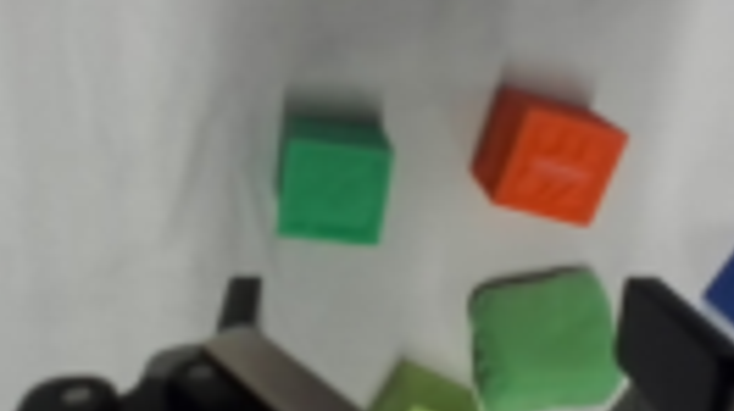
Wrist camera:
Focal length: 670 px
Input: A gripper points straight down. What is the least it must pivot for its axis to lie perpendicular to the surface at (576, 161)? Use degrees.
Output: 1
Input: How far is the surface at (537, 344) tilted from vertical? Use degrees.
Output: 47
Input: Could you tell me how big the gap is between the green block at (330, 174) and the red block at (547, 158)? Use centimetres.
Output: 5.2
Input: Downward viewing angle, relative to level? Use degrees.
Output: 70
